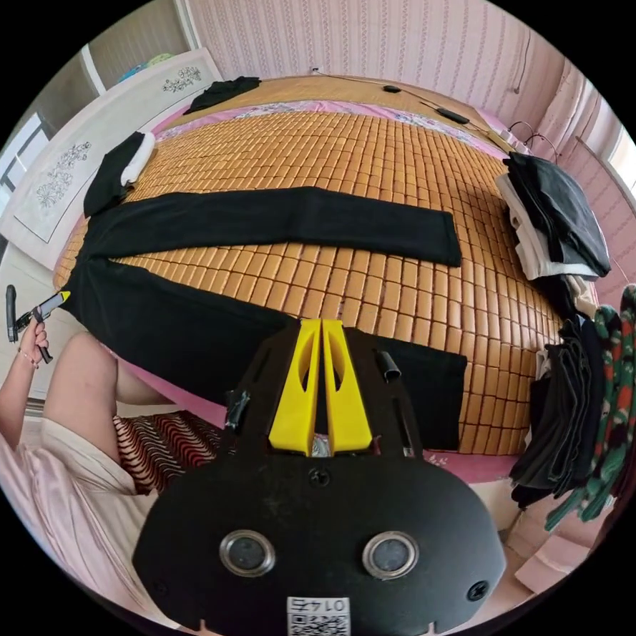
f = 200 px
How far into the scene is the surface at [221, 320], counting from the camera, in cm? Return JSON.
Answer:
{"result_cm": 24.0}
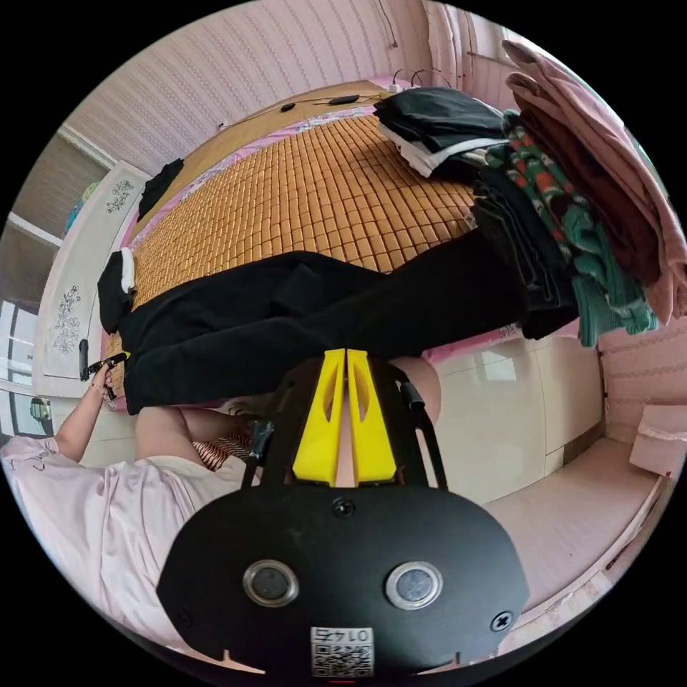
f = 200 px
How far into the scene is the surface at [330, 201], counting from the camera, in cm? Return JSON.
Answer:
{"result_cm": 33.7}
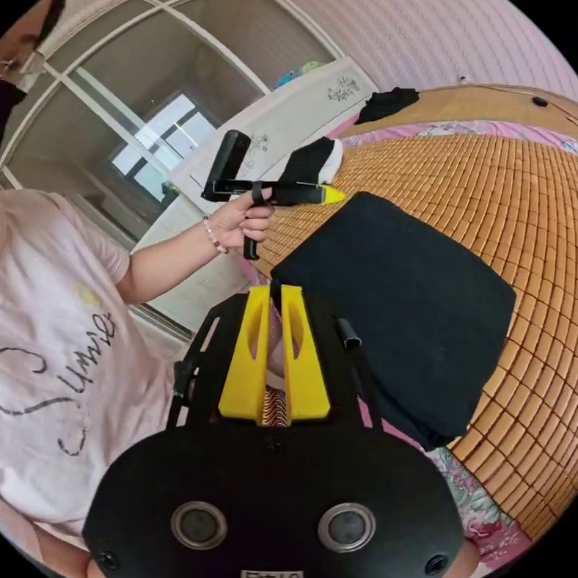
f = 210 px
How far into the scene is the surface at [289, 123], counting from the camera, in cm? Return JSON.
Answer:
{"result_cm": 109.2}
